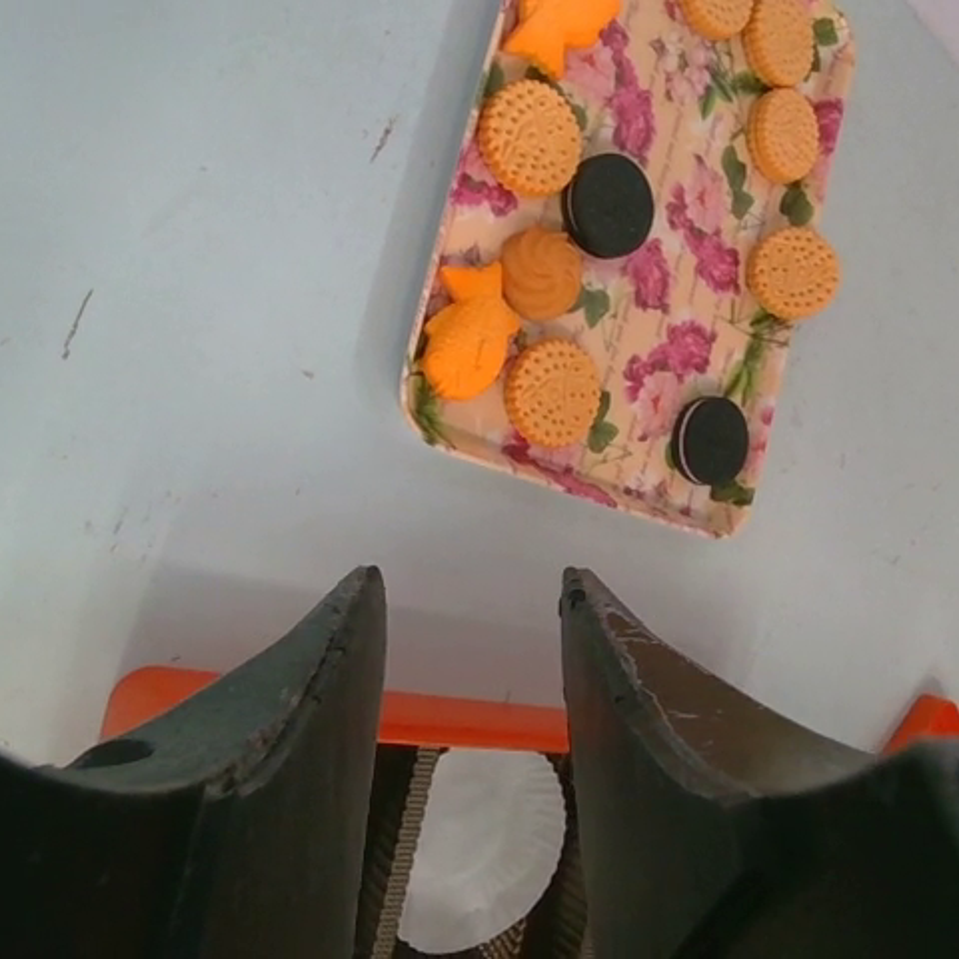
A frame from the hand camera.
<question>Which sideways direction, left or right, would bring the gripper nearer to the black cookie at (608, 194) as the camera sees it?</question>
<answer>right</answer>
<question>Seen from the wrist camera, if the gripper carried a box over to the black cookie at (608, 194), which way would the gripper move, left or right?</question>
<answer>right</answer>
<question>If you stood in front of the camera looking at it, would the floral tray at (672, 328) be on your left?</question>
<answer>yes</answer>
